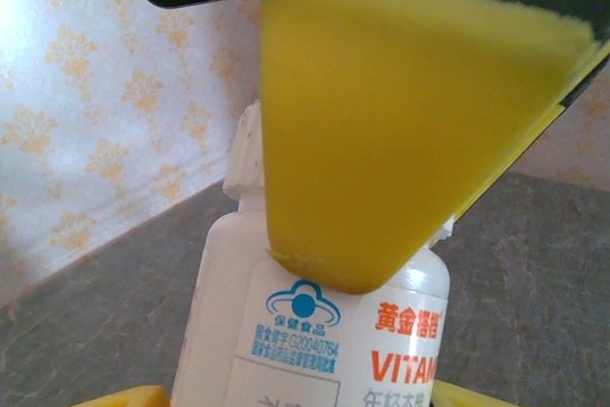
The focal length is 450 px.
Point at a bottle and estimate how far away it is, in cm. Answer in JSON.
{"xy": [301, 396], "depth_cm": 6.1}
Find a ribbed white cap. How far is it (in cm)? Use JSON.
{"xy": [245, 168], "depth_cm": 7.1}
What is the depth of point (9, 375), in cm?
39.7
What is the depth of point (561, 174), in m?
0.63
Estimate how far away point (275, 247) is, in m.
0.06
